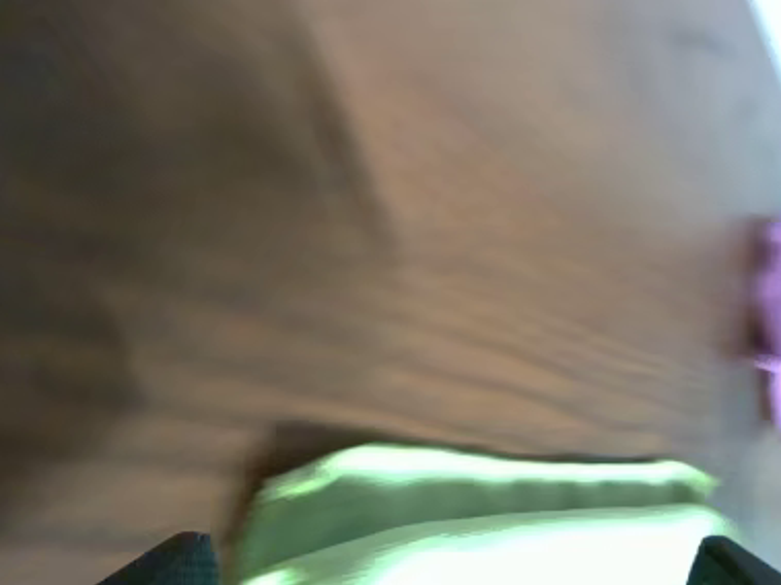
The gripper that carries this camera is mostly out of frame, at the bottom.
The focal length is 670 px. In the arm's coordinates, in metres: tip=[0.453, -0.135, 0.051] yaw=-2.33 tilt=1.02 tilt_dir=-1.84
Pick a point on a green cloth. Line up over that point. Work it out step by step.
Green cloth: pixel (456, 575)
Spot straight below the gripper: (181, 494)
Error right in the picture ≈ 0.080 m
Error up in the picture ≈ -0.040 m
Picture right, in the arm's axes = (cos(yaw), sin(yaw)) = (cos(-2.33), sin(-2.33)) = (-0.688, -0.725)
Picture up, in the arm's axes = (-sin(yaw), cos(yaw)) = (0.725, -0.688)
Move = error right × picture right + error up × picture up = 0.080 × (-0.688, -0.725) + (-0.040) × (0.725, -0.688) = (-0.084, -0.030) m
New position = tip + move = (0.453, -0.135) + (-0.084, -0.030) = (0.369, -0.165) m
Length of the move = √((-0.084)² + (-0.030)²) = 0.089 m
Lined up before moving (within 0.02 m)? 0.089 ≥ 0.02, so no
